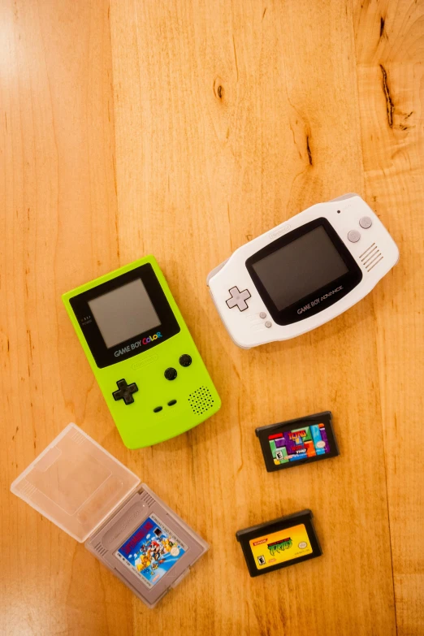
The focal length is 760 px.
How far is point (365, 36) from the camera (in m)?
0.602
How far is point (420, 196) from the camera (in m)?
0.601
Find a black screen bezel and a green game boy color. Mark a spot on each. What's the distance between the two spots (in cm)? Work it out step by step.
Black screen bezel: at (317, 293), depth ≈ 57.3 cm
Green game boy color: at (142, 353), depth ≈ 58.5 cm
Offset in the image plane ≈ 14.0 cm
Depth offset = 58.5 - 57.3 = 1.2 cm
Total distance = √(offset in the image plane² + depth offset²) = √(14.0² + 1.2²) = 14.1 cm
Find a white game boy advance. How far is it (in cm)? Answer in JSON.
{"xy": [302, 271], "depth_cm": 57.3}
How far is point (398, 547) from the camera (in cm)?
60.4
